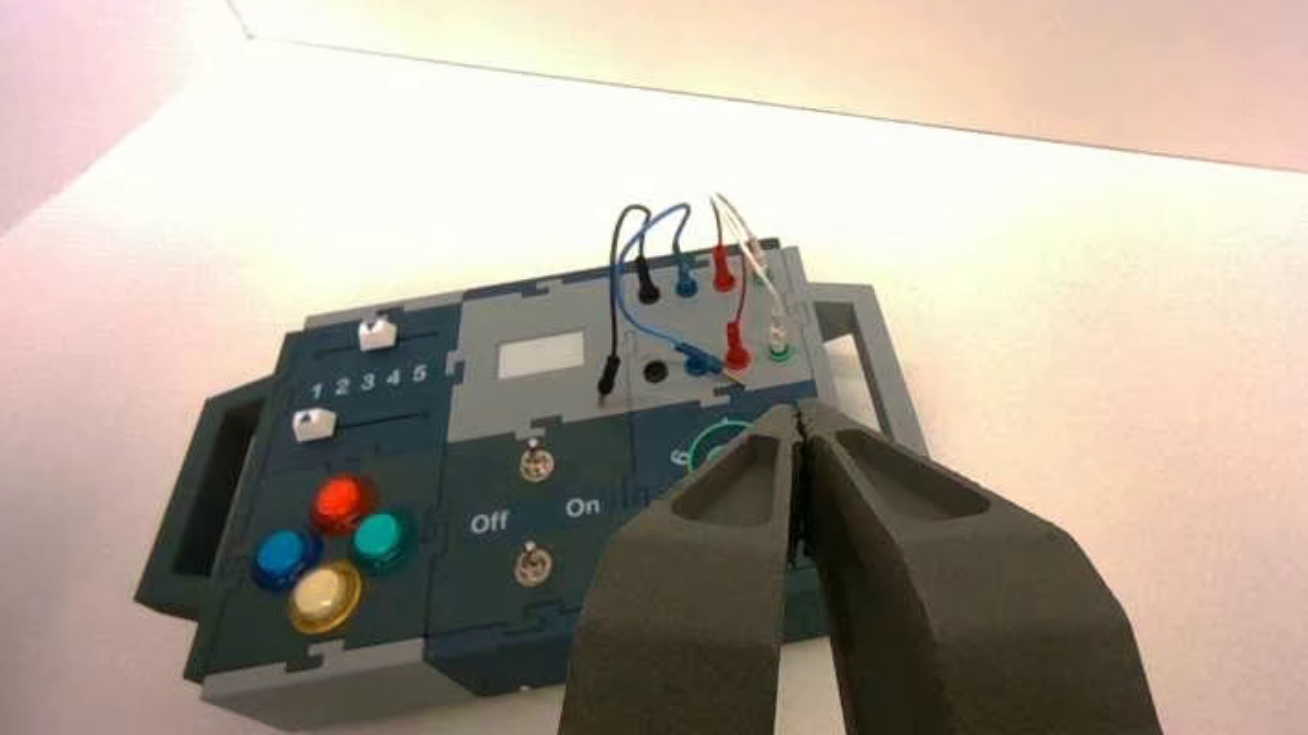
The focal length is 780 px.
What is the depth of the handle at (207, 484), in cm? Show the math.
True size ≈ 12.6 cm
Endpoints: (165, 613), (240, 386)
Size in the image = √((240 − 165)² + (613 − 386)²) = 239 px
Depth = focal length × true size / size in the image = 780 × 12.6 / 239 = 41.1 cm
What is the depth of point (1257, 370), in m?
0.496
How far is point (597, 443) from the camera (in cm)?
40.8
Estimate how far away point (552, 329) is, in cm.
46.0
